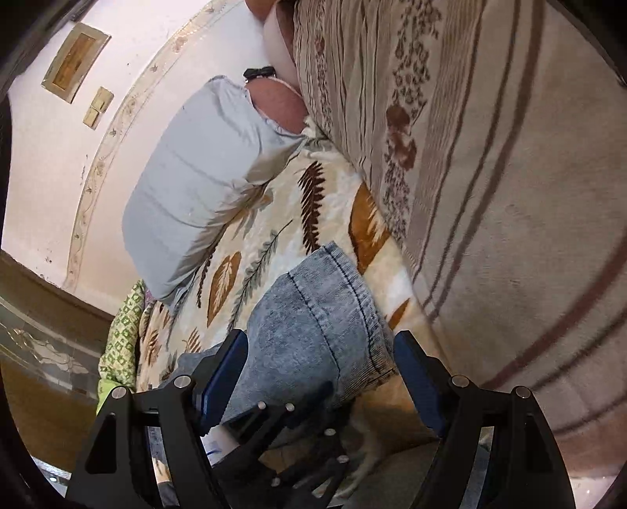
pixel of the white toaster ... No white toaster visible
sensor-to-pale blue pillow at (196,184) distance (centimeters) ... 54.0
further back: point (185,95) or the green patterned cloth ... green patterned cloth
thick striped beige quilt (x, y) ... (490,196)
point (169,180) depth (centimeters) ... 55.8
